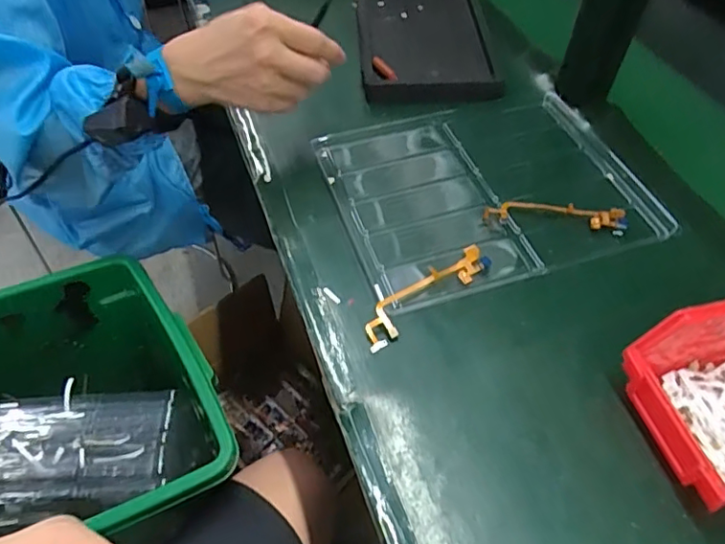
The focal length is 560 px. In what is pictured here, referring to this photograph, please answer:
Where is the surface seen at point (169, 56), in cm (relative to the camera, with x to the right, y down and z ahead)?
(-17.6, -19.5, 50.8)

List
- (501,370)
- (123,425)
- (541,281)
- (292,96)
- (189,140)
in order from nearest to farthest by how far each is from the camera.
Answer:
(501,370)
(541,281)
(292,96)
(123,425)
(189,140)

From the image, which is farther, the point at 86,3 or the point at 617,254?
the point at 86,3

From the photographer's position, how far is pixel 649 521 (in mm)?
350

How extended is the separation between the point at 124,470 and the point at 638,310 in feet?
1.598

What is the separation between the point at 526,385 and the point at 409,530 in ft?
0.444

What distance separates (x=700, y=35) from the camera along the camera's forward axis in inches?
22.62

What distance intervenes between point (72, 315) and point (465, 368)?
49.2cm

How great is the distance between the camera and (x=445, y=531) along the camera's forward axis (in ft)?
1.122

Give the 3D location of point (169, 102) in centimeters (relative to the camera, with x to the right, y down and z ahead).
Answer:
(-18.1, -15.9, 52.5)

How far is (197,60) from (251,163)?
10.3 cm

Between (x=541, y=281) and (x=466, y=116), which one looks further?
(x=466, y=116)

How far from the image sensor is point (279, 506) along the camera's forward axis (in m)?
0.538

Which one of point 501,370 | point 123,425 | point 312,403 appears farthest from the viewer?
point 312,403

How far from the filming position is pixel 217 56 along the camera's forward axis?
1.600 ft

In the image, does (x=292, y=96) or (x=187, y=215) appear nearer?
(x=292, y=96)

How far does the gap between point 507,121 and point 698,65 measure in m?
0.205

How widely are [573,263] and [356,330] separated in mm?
197

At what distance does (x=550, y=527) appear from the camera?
347 millimetres

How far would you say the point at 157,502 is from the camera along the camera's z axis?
0.489 metres

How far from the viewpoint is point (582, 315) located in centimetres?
44.5

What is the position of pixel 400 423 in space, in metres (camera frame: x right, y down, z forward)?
(0.026, 0.104, 0.384)

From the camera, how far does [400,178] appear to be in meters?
0.536
